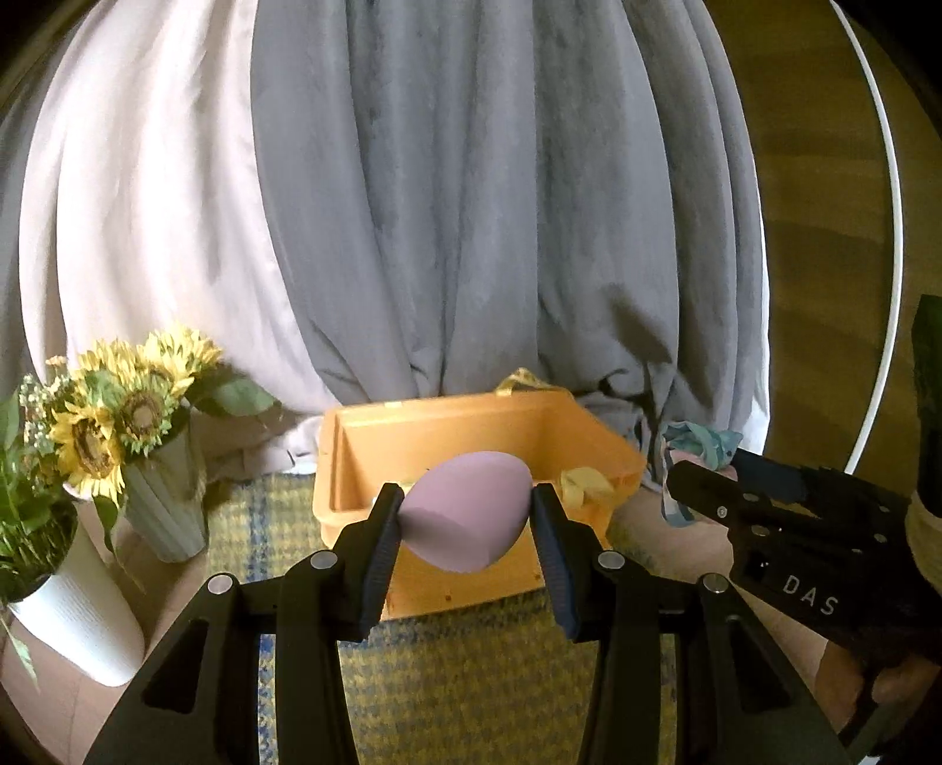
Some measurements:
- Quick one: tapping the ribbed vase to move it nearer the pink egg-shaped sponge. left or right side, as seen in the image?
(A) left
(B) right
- A
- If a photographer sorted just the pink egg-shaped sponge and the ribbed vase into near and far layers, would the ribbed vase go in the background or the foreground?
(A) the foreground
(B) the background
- B
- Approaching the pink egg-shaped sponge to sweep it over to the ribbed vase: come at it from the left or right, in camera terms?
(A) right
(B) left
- A
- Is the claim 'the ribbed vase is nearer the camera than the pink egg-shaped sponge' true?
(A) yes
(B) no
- B
